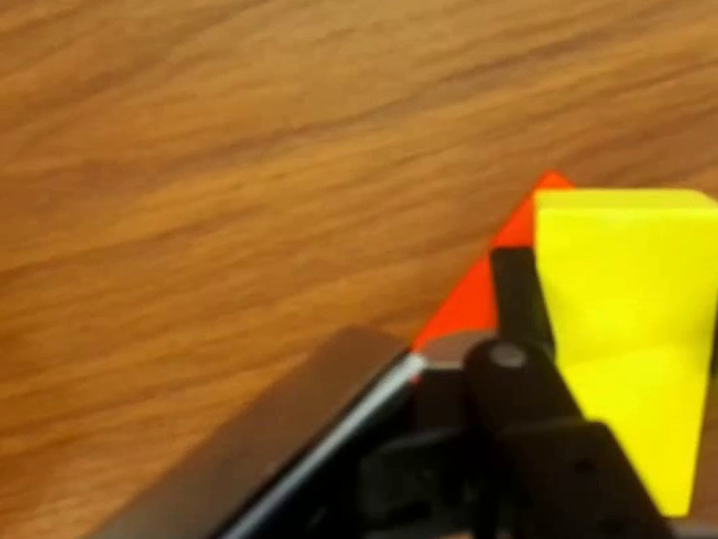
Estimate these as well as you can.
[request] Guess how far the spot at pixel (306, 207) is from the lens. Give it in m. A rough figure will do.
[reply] It's about 0.22 meters away.
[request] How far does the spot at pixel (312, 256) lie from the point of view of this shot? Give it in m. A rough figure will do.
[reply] Roughly 0.22 meters from the viewpoint.
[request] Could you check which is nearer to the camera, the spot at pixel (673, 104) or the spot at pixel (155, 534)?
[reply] The closer one is the spot at pixel (155, 534).
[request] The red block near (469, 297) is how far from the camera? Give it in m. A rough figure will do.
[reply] I'd estimate 0.19 meters.
